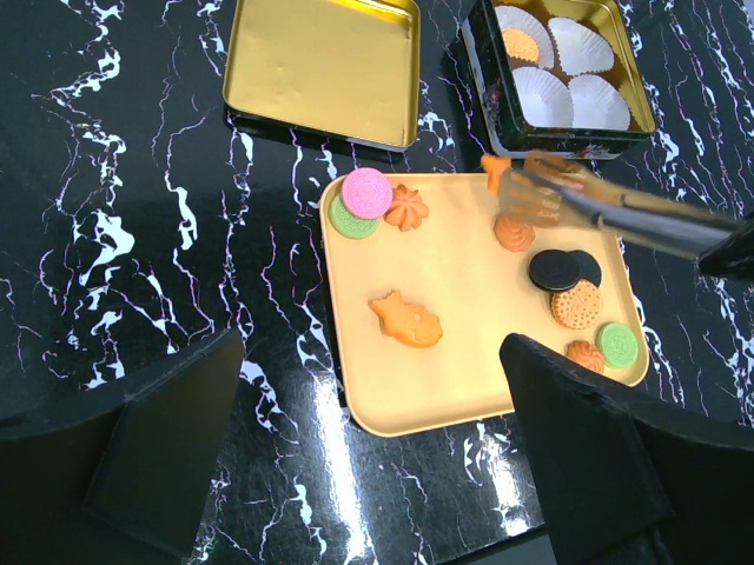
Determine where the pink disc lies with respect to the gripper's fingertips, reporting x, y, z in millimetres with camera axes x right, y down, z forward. -7, -100, 241
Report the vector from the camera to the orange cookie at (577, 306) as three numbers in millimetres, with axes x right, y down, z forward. 186, 19, 428
